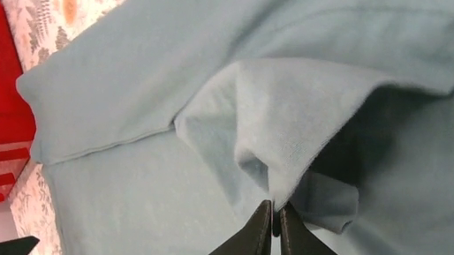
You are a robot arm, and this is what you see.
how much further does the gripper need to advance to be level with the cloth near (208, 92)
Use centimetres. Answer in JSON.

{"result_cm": 9}

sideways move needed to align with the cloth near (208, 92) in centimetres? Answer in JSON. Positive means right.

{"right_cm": -4}

